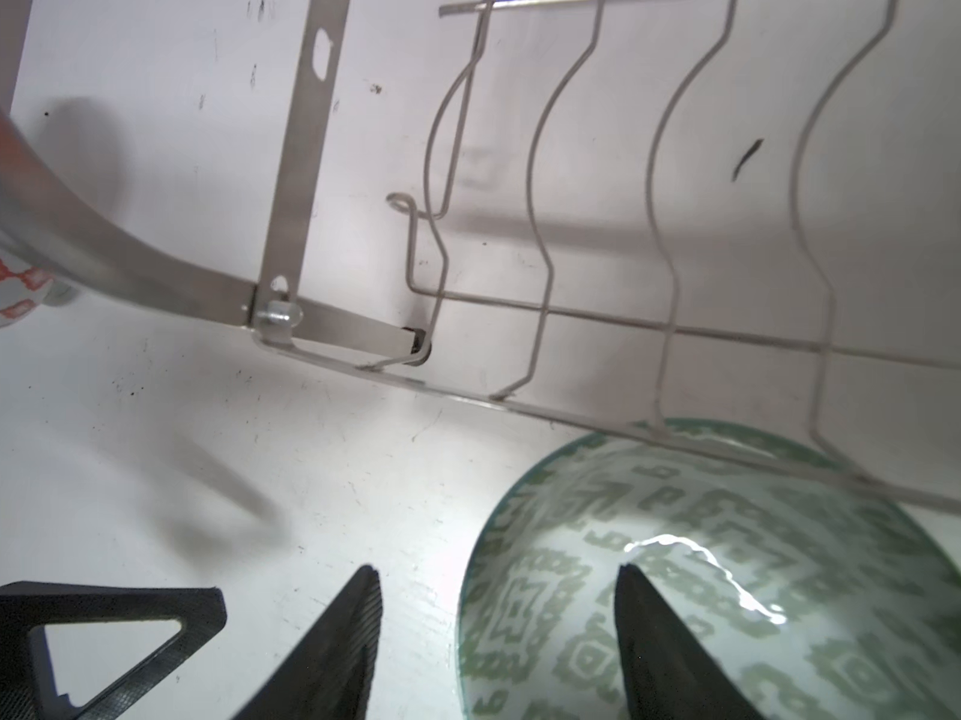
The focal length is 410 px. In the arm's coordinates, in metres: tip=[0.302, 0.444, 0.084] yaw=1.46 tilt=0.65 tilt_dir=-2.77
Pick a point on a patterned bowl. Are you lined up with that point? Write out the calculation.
Patterned bowl: at (787, 623)
Where the gripper would land if lowered straight down: (522, 549)
Error right in the image ≈ 0.077 m
Error up in the image ≈ -0.028 m
Image right, in the arm's axes = (cos(yaw), sin(yaw)) = (cos(1.46), sin(1.46)) = (0.111, 0.994)
Image up, in the arm's axes = (-sin(yaw), cos(yaw)) = (-0.994, 0.111)
Move = error right × image right + error up × image up = 0.077 × (0.111, 0.994) + (-0.028) × (-0.994, 0.111) = (0.036, 0.073) m
Target = tip + move = (0.302, 0.444) + (0.036, 0.073) = (0.338, 0.517) m
Length of the move = √(0.036² + 0.073²) = 0.081 m
Lined up (within 0.02 m)? 0.081 ≥ 0.02, so no
